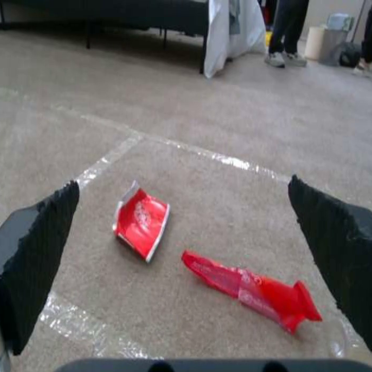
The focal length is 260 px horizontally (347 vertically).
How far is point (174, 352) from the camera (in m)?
0.37
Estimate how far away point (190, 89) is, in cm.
144.5
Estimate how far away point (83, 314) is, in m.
0.40
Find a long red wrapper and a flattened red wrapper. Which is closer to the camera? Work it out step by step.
Long red wrapper: pixel (254, 289), depth ≈ 42.6 cm
Flattened red wrapper: pixel (142, 224), depth ≈ 53.1 cm
Comparison: 42.6 < 53.1
Closer: long red wrapper
